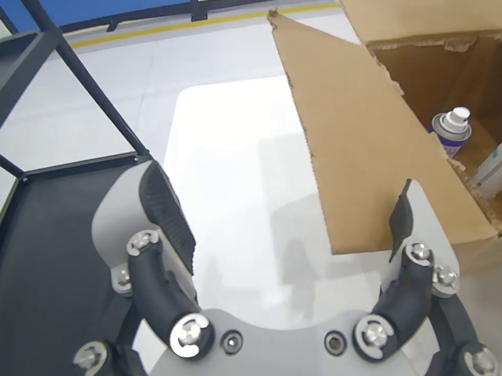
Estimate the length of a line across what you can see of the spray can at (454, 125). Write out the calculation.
True size ≈ 4.1 cm
Endpoints: (444, 112), (466, 142)
Size in the image = sqrt((466 - 444)^2 + (142 - 112)^2) = 37 px
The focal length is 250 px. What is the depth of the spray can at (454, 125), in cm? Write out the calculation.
Distance from the camera = focal length * true size / size in the image = 250 * 4.1 / 37 = 27.7 cm
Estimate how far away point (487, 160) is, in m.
0.29
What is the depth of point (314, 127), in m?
0.15
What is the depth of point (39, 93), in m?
1.53
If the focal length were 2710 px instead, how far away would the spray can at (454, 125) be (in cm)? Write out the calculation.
Distance from the camera = focal length * true size / size in the image = 2710 * 4.1 / 37 = 300.3 cm
